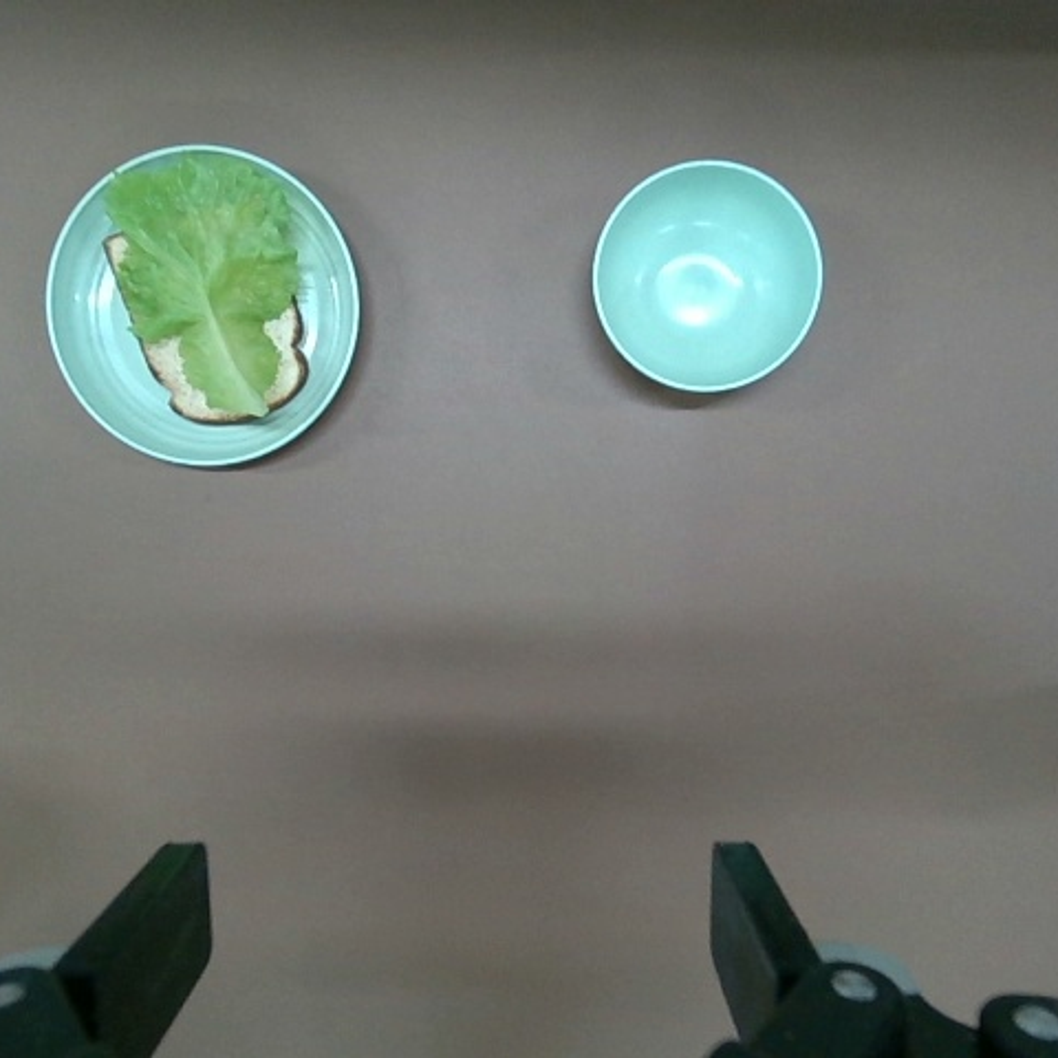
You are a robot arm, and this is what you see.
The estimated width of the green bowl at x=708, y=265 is 5 inches.
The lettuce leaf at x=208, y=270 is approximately 4 inches in width.
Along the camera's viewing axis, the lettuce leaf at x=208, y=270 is 21 inches out.
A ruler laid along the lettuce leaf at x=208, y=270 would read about 6 inches.
